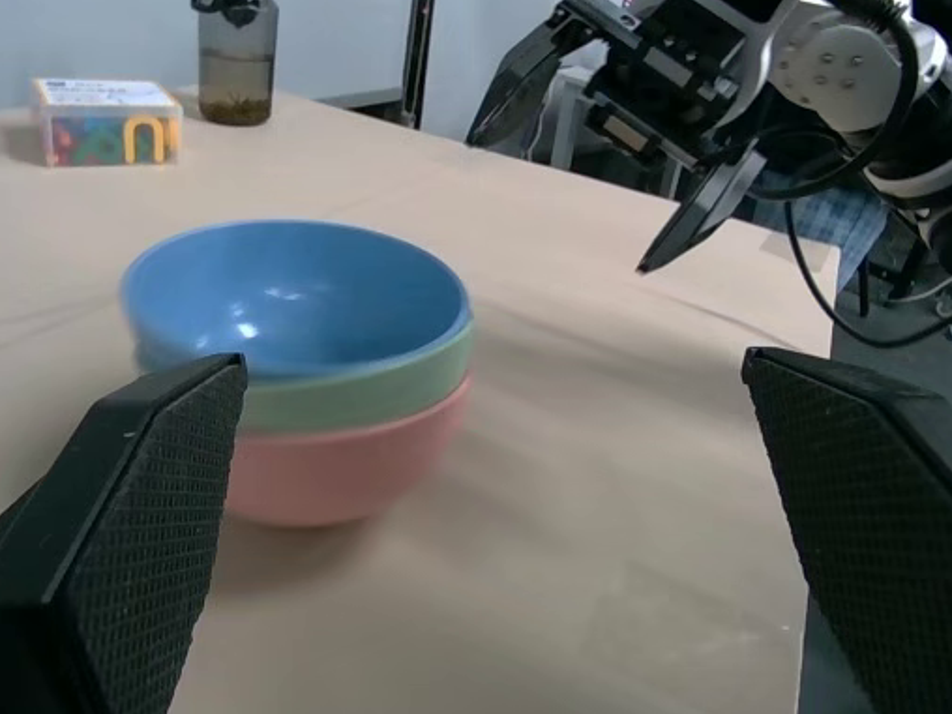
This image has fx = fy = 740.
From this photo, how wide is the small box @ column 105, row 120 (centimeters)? About 11.5 cm
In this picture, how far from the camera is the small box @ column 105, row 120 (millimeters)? About 636 mm
